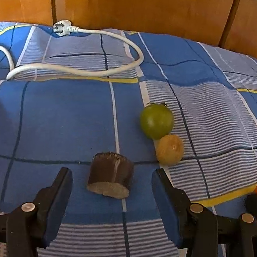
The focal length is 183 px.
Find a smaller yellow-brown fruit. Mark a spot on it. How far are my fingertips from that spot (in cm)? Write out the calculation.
Where the fingertips would meet: at (110, 171), depth ≈ 13.1 cm
Smaller yellow-brown fruit: at (170, 149), depth ≈ 14.3 cm
Ahead = object depth - fingertip depth = 14.3 - 13.1 = 1.2 cm
Right of the fingertips ≈ 4.9 cm
Down from the fingertips ≈ -1.3 cm
Total distance = √(ahead² + right² + down²) = √(1.2² + 4.9² + (-1.3)²) = 5.2 cm
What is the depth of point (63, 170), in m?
0.105
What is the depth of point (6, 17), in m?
0.269
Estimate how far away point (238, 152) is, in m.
0.162
